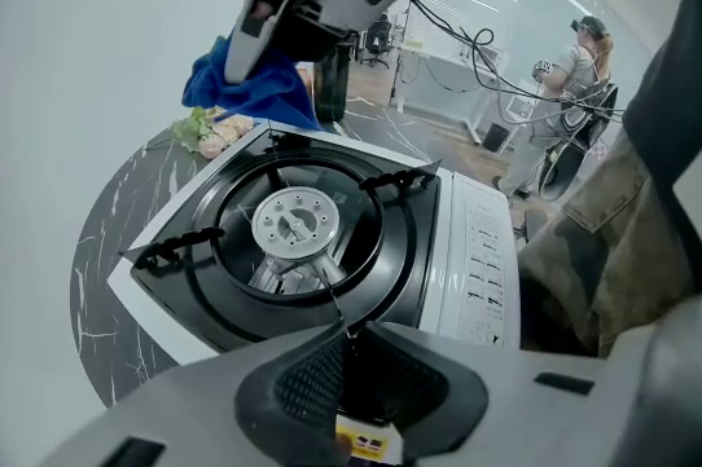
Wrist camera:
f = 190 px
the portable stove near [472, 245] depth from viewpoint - 6 in.
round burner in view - YES.
